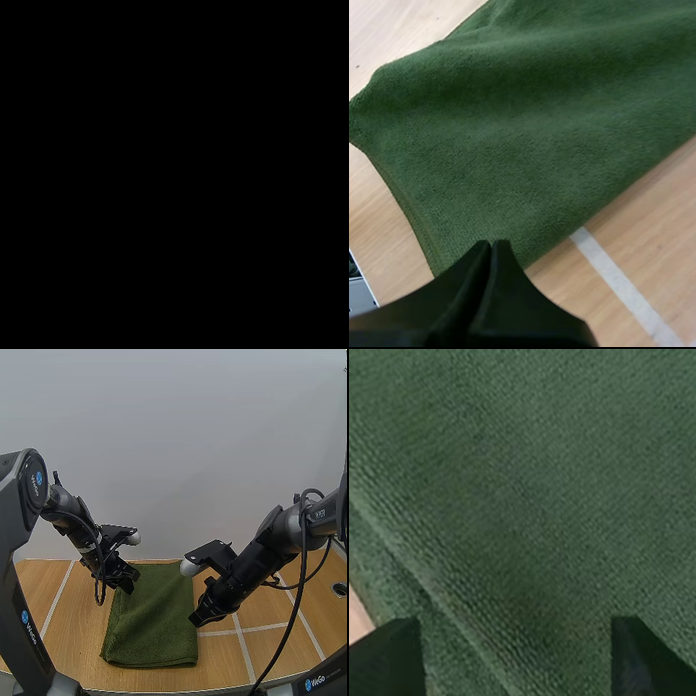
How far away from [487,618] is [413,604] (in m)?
0.023

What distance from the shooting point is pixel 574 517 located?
152 millimetres

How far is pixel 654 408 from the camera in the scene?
0.155m

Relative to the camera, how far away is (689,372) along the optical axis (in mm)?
156

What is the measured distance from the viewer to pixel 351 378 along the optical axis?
14.4cm

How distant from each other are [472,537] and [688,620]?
64 mm

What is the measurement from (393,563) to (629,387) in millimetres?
86

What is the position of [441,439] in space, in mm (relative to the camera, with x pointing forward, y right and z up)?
(149, -22, 23)

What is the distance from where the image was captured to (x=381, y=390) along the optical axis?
146 millimetres

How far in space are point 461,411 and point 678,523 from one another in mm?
71

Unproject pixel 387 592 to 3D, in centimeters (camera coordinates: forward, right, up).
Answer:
(15.4, -3.8, -2.0)

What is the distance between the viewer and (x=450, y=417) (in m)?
0.150

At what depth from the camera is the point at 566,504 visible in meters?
0.152

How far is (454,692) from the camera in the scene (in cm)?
15.4

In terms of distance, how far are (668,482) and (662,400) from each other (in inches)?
1.00

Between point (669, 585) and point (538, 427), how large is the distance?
5.9 cm

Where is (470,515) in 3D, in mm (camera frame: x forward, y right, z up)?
(148, -14, 2)

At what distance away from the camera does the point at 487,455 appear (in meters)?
0.151
